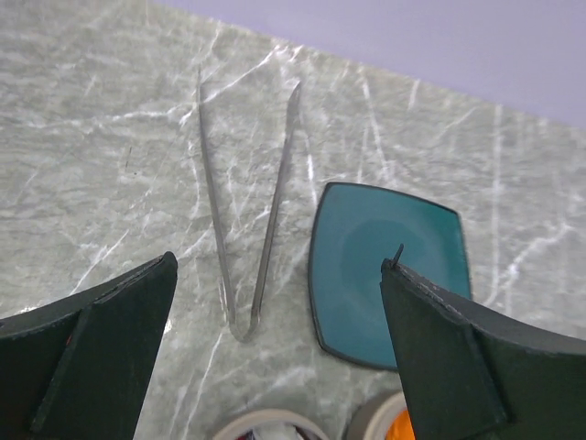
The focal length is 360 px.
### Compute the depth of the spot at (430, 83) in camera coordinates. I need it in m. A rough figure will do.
approx. 0.52 metres

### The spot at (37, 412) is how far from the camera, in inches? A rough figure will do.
approx. 3 inches

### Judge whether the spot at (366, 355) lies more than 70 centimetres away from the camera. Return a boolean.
false

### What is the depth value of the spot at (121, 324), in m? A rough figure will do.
approx. 0.10 metres

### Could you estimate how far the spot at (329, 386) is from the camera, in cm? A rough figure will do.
approx. 32 centimetres

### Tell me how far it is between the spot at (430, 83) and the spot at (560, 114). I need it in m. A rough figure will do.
approx. 0.24 metres

